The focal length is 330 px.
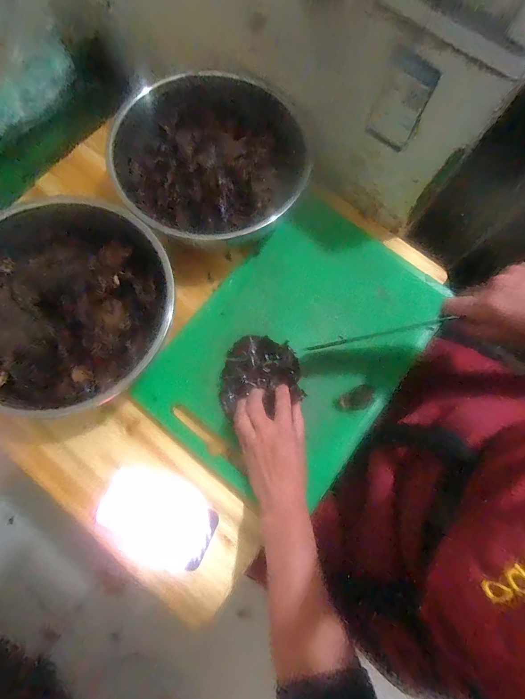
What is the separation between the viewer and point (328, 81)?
46.5 centimetres

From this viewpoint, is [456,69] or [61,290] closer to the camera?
[456,69]

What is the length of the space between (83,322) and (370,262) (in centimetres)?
46.5

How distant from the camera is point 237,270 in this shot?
556 millimetres

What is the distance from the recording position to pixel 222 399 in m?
0.507

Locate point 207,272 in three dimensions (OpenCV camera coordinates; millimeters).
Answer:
(-94, -131, 564)

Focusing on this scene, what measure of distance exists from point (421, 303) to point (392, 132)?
25.7cm

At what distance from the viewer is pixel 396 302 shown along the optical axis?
55.0 centimetres

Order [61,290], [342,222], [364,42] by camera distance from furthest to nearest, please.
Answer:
[342,222] > [61,290] > [364,42]

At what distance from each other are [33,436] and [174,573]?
28.9 centimetres

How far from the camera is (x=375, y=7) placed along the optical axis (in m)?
0.359

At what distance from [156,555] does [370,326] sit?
1.544 ft

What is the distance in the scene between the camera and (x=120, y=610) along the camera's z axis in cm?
107.3

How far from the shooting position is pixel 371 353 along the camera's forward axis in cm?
53.0

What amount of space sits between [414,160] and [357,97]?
0.385 feet

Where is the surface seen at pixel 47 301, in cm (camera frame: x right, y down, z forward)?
(-30.1, -6.7, 46.5)

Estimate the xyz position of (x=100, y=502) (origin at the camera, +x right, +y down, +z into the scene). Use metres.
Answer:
(-0.233, 0.220, 0.476)

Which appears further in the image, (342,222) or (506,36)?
(342,222)

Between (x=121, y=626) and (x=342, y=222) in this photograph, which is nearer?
(x=342, y=222)

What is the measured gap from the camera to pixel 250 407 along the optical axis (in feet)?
1.480

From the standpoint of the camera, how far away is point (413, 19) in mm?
347

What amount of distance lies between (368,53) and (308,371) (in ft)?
1.362

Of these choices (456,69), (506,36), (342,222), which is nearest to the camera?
(506,36)
